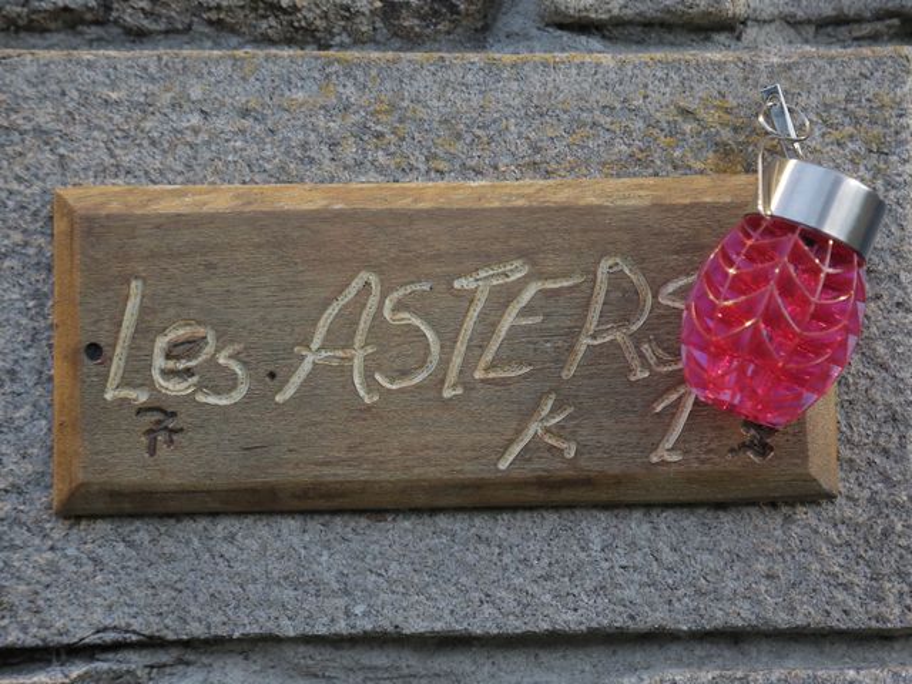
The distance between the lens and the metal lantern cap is 50 centimetres.
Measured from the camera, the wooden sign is 54 centimetres away.
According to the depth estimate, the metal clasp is 55 centimetres from the camera.
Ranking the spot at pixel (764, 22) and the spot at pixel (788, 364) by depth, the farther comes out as the spot at pixel (764, 22).
